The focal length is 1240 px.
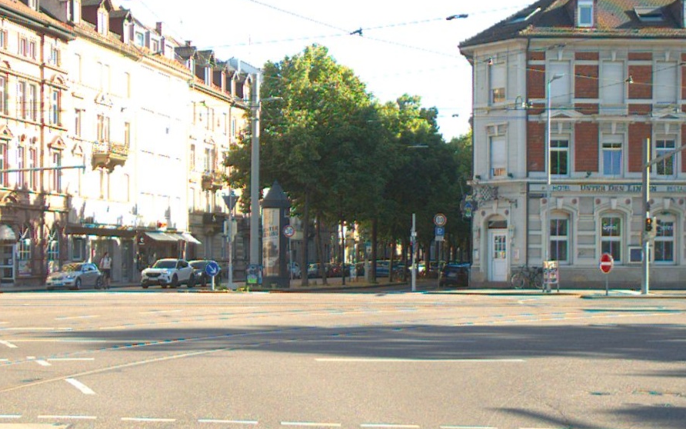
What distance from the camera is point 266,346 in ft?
60.7

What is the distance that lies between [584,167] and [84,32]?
112 ft

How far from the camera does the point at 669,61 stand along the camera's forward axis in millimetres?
59421

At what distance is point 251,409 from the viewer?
11.5m

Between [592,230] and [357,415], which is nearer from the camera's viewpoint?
[357,415]

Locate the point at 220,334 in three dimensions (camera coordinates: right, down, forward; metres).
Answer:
(-2.09, 1.95, 21.03)

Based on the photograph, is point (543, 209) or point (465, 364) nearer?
point (465, 364)

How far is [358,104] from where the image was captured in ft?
230

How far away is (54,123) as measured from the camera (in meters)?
73.5

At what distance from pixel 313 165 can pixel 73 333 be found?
159 feet

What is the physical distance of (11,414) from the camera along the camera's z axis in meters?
10.6

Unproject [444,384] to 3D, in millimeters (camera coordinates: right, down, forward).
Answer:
(1143, 1827, 13993)

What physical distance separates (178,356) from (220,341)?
2.62m

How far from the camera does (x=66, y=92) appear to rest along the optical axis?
75729 mm

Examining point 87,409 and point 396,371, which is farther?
point 396,371

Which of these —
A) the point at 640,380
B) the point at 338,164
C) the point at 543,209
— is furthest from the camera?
the point at 338,164

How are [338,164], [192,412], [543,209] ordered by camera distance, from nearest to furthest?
1. [192,412]
2. [543,209]
3. [338,164]

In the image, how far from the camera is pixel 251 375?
14444 millimetres

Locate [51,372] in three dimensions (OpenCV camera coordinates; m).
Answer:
(-3.41, 1.76, 14.30)

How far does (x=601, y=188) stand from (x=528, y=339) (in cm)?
3901

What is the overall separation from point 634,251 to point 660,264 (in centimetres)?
130

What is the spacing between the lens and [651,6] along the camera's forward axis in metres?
60.8

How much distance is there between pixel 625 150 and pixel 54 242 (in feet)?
113
